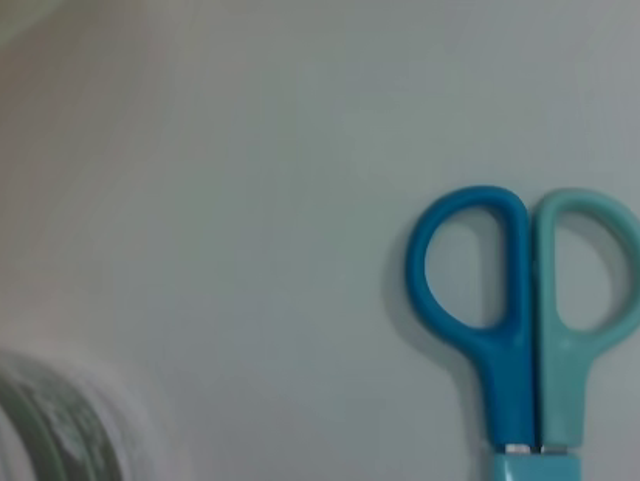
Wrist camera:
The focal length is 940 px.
1. How far is the surface at (470, 183) from where the picture was taken (millimetres)? Just the number.
210
2. does the camera sit more than 400 millimeters from the surface at (414, 202)
Reply YES or NO.
NO
3. Guess how far the surface at (310, 126) is from the lens. Report lengths in millimetres. Just the number.
212
4. Say the depth of the surface at (591, 59). Report lengths in millimetres. Just the number.
215
5. Work out how far the surface at (380, 297) is from the camera's viewpoint. Report lengths in millimetres. Just the number.
205
6. How far is it from the surface at (380, 297) over to the surface at (591, 59) (millimetres)? Just the number.
73
7. Camera distance of the surface at (420, 89) (millimetres)? Just the number.
213
